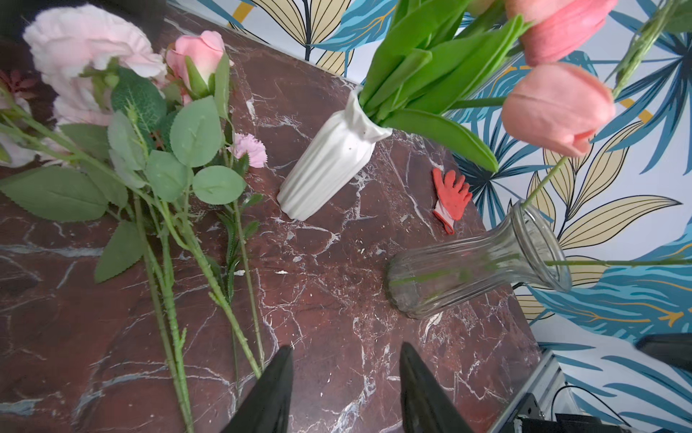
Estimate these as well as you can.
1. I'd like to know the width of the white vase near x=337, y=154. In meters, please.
approx. 0.057 m
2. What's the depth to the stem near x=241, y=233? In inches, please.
approx. 10.4 in
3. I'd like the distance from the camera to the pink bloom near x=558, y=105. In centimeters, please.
approx. 11.4 cm
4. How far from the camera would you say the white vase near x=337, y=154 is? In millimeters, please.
approx. 242 mm
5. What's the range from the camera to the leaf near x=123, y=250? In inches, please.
approx. 8.8 in
